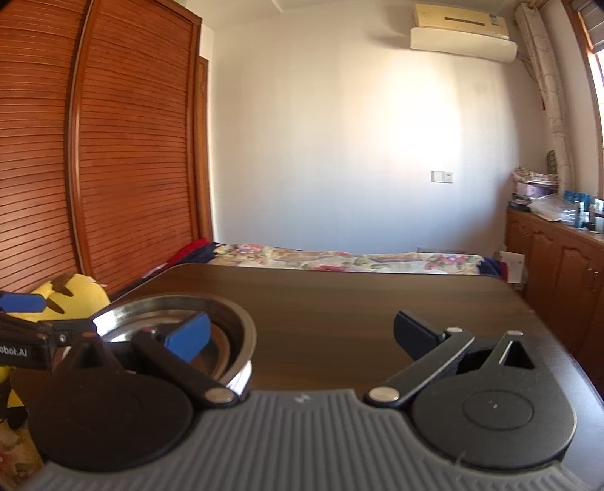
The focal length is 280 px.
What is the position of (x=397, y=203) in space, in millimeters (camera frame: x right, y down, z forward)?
(700, -341, 2011)

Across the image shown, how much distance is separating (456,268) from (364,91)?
1.487m

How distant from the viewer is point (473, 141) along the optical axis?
68.01 inches

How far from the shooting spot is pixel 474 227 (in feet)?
6.173

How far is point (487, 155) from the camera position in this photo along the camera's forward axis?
67.63 inches

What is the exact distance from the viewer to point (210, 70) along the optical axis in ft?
6.906

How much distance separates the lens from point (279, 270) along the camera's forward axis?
53.5cm

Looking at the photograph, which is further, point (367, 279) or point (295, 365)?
point (367, 279)

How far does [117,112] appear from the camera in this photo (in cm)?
79.4

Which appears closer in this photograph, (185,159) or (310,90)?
(185,159)

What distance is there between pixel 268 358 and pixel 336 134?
6.584ft

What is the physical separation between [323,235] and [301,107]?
41.29 inches

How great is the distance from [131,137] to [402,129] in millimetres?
1773

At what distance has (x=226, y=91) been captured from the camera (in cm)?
212.4

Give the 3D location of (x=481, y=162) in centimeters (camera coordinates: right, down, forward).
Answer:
(134.1, -64.9, 174.9)

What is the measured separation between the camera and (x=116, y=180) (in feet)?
2.813

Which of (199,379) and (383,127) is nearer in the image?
(199,379)
